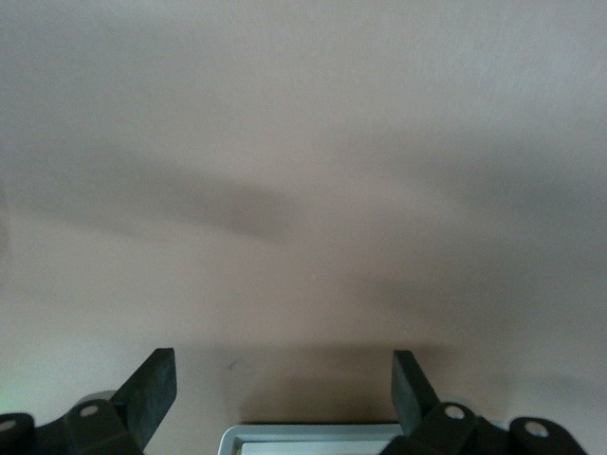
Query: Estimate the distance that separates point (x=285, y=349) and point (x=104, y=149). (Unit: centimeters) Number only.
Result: 22.0
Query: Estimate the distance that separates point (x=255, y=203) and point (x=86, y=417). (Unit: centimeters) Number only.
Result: 19.0
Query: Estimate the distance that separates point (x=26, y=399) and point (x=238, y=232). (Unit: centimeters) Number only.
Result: 30.4
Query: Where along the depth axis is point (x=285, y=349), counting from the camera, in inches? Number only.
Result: 13.1
